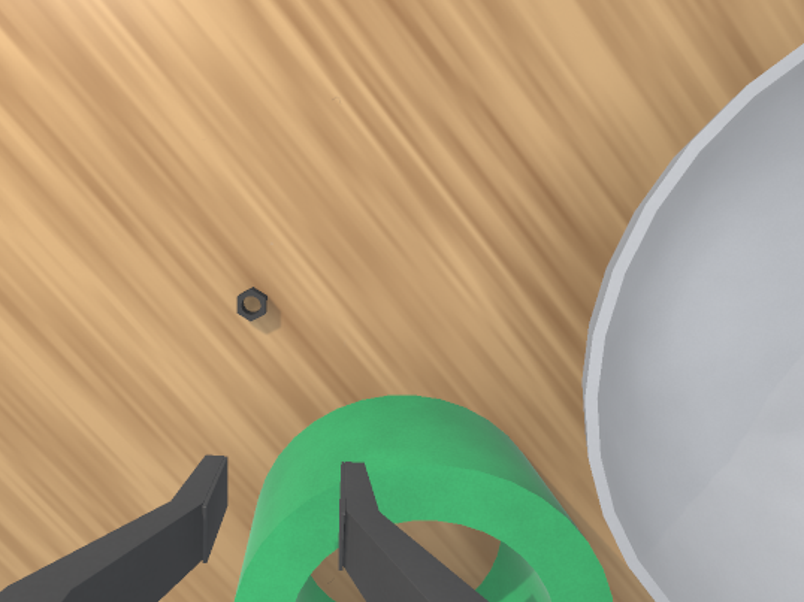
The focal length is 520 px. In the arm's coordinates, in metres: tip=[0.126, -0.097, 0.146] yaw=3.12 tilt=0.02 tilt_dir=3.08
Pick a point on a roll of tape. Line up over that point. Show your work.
Roll of tape: at (416, 483)
Where the gripper would land: (301, 369)
Offset right in the image ≈ 0.033 m
Offset up in the image ≈ -0.013 m
Image right, in the arm's axes = (cos(yaw), sin(yaw)) = (cos(3.12), sin(3.12)) = (-1.000, 0.022)
Image up, in the arm's axes = (-sin(yaw), cos(yaw)) = (-0.022, -1.000)
Move = offset right × image right + offset up × image up = 0.033 × (-1.000, 0.022) + (-0.013) × (-0.022, -1.000) = (-0.033, 0.014) m
Goal = tip + move = (0.126, -0.097) + (-0.033, 0.014) = (0.093, -0.083) m
Length of the move = √((-0.033)² + 0.014²) = 0.036 m
Lined up already (within 0.02 m)? 0.036 ≥ 0.02, so no
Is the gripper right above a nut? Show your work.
Nut: at (245, 311)
Where the gripper would land: (301, 369)
Offset right in the image ≈ -0.019 m
Offset up in the image ≈ 0.022 m
Image right, in the arm's axes = (cos(yaw), sin(yaw)) = (cos(3.12), sin(3.12)) = (-1.000, 0.022)
Image up, in the arm's axes = (-sin(yaw), cos(yaw)) = (-0.022, -1.000)
Move = offset right × image right + offset up × image up = -0.019 × (-1.000, 0.022) + 0.022 × (-0.022, -1.000) = (0.019, -0.022) m
Goal = tip + move = (0.126, -0.097) + (0.019, -0.022) = (0.145, -0.119) m
Length of the move = √(0.019² + (-0.022)²) = 0.029 m
Lined up (within 0.02 m)? 0.029 ≥ 0.02, so no
